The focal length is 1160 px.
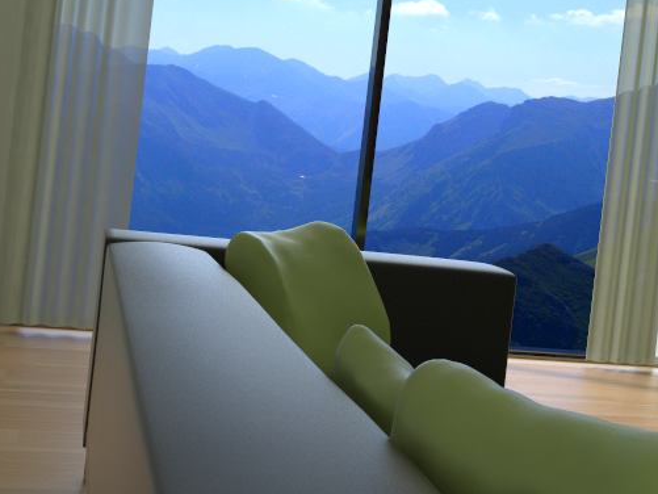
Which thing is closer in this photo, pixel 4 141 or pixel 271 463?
pixel 271 463

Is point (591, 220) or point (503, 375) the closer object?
point (503, 375)

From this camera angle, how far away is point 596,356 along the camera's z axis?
17.6ft

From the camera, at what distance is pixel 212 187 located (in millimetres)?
11266

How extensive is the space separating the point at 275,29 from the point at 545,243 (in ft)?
11.1

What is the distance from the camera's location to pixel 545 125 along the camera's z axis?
11.3m

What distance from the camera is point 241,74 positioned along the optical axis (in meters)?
11.2

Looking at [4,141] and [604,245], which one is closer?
[4,141]

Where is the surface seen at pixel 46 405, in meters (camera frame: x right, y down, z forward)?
(-0.86, 0.48, 3.68)

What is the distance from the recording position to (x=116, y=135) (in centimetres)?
483

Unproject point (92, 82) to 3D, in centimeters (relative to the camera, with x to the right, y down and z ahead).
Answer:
(-96, -68, 480)

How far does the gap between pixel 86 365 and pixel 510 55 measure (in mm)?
7831

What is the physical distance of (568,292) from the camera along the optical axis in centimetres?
1133

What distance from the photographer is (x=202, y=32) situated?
11.1 meters

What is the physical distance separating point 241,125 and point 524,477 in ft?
34.3

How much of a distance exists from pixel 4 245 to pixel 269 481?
410 cm

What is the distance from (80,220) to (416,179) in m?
6.91

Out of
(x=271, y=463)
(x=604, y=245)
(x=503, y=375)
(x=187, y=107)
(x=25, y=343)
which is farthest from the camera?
(x=187, y=107)

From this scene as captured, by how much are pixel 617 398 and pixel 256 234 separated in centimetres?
259

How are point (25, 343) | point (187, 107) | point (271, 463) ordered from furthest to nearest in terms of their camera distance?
point (187, 107) > point (25, 343) > point (271, 463)

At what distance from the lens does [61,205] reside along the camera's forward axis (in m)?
4.82

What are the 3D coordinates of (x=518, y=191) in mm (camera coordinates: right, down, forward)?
(1864, -549, 11382)

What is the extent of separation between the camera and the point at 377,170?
37.7ft
